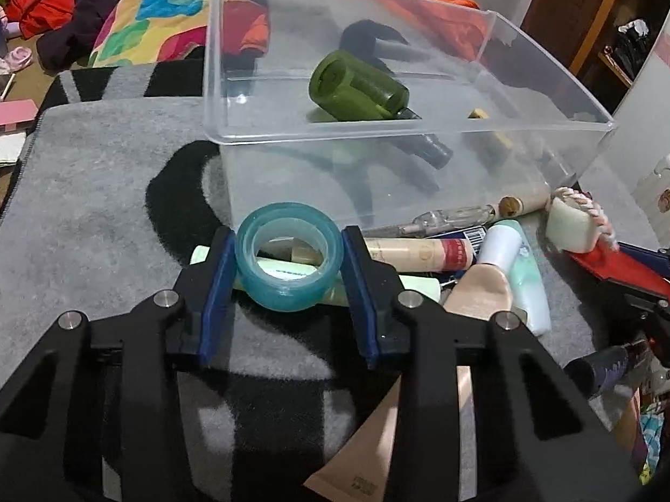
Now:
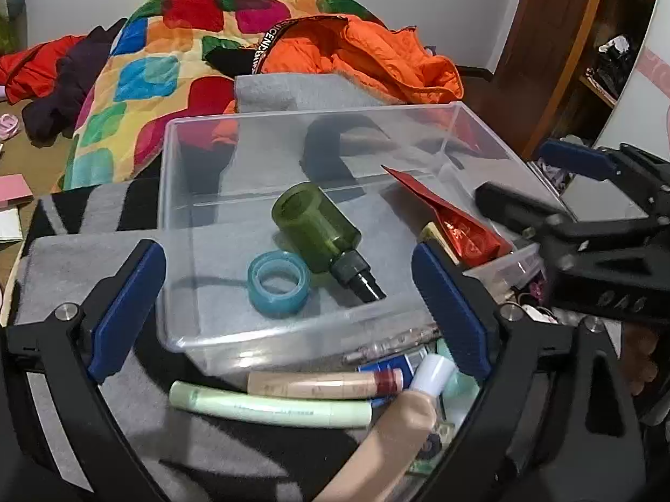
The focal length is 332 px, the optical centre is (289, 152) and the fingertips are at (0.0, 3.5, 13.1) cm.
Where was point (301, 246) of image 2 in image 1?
[343, 115]
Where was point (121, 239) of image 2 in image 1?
[146, 103]
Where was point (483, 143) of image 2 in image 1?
[522, 52]
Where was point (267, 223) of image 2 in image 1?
[304, 102]
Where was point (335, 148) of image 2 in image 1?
[370, 50]
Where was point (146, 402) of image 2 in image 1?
[157, 279]
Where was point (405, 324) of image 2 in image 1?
[462, 201]
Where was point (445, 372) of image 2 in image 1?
[513, 247]
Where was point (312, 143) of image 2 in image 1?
[347, 43]
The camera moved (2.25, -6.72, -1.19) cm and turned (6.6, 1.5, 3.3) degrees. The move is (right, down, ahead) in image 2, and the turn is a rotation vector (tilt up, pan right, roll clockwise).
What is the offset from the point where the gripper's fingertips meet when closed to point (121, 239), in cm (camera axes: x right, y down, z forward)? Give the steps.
Same point in image 1: (146, 103)
Lens distortion: too large to triangulate
Depth by eye ≈ 21.7 cm
Right of the camera ≈ -12.4 cm
Down from the camera ≈ 6.5 cm
Offset = (right, down, depth) − fingertips = (-12.4, 6.5, 21.7) − (0.0, 3.5, 13.1) = (-12.4, 3.0, 8.6) cm
Would the fingertips close on that exact spot? no
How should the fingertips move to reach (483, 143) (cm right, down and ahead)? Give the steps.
Same point in image 1: (522, 52)
Lens distortion: too large to triangulate
Depth by eye ≈ 25.3 cm
Right of the camera ≈ 16.8 cm
Down from the camera ≈ -0.8 cm
Offset = (right, down, depth) − fingertips = (16.8, -0.8, 25.3) − (0.0, 3.5, 13.1) = (16.8, -4.3, 12.2) cm
Would the fingertips close on that exact spot? no
